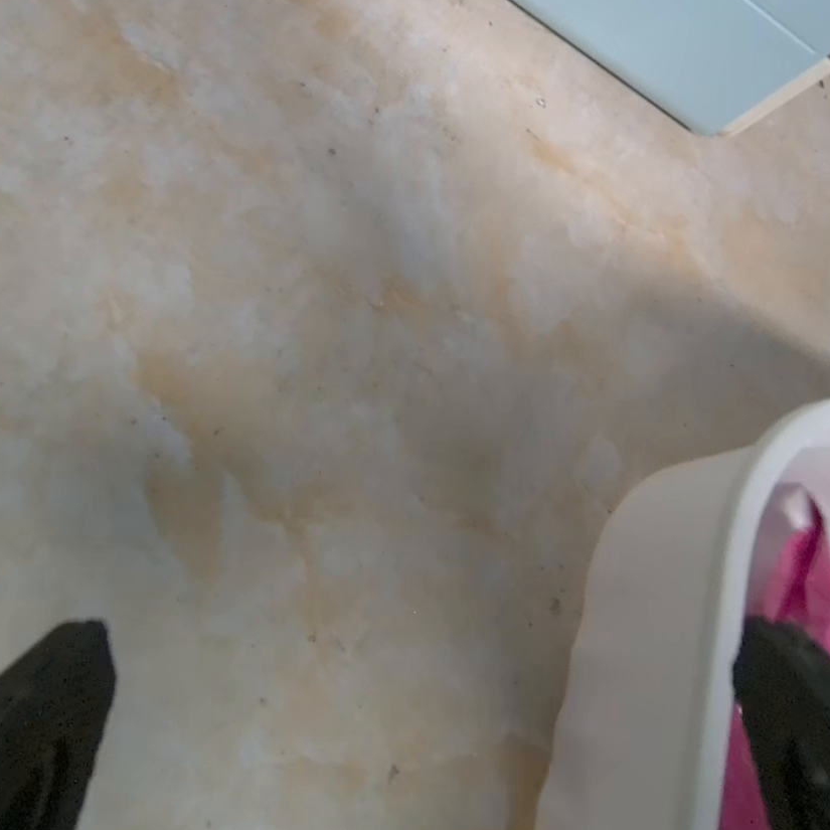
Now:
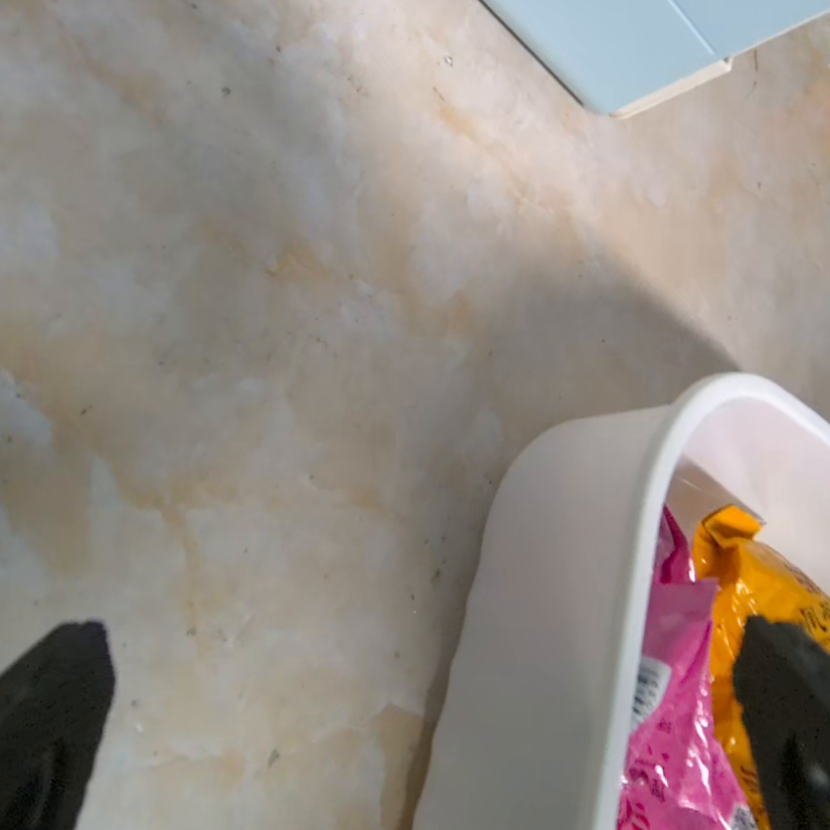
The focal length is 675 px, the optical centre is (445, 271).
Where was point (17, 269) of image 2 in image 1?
[163, 312]
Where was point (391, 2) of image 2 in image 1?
[481, 57]
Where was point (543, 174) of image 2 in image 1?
[648, 200]
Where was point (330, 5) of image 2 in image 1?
[423, 67]
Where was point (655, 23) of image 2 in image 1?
[744, 32]
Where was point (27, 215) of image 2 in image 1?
[171, 268]
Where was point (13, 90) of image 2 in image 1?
[160, 168]
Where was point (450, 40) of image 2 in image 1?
[540, 84]
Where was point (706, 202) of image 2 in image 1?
out of view
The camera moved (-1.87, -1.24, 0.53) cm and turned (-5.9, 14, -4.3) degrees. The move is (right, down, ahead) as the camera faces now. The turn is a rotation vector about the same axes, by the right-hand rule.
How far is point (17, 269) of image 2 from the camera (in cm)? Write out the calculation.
Same point in image 1: (163, 312)
Lens distortion: small
With the camera's turn undone = (163, 312) rotated by (5.9, -14, 4.3) degrees = (-58, 212)
Disparity in x = -58 - 17 = -75 px
Pixels from centre = -58 - 445 = -503 px
Depth = (focal length · move right - pixels from centre · move ahead) / disparity = (675 · (-1.87) - (-503) · 0.53) / (-75) = (-1262.25 - (-266.59)) / (-75) = -995.66 / (-75) = 13.3 cm
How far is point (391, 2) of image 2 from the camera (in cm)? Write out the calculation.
Same point in image 1: (481, 57)
Lens distortion: small, but non-square pixels can throw off triangulation
Estimated depth ≈ 20.1 cm
